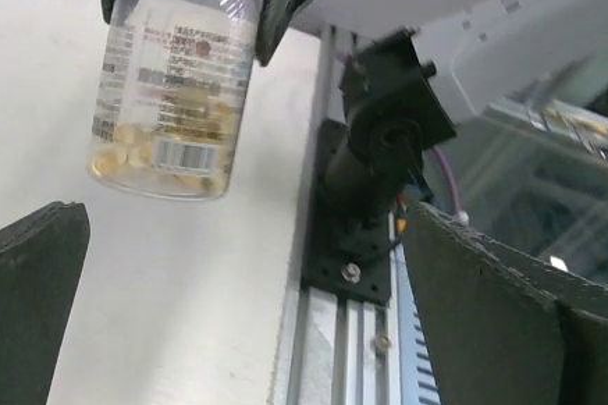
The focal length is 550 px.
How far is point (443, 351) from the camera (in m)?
0.118
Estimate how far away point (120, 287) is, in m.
0.356
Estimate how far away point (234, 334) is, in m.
0.357
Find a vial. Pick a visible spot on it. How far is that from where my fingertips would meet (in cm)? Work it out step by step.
Where the fingertips would meet: pixel (241, 215), depth ~ 14.9 cm
Vial: pixel (177, 66), depth ~ 16.8 cm
Forward = object depth - fingertip depth = 16.8 - 14.9 = 1.9 cm
Right of the fingertips ~ -2.0 cm
Down from the fingertips ~ -4.3 cm
Distance = sqrt(forward**2 + right**2 + down**2) = sqrt(1.9**2 + (-2.0)**2 + (-4.3)**2) = 5.1 cm
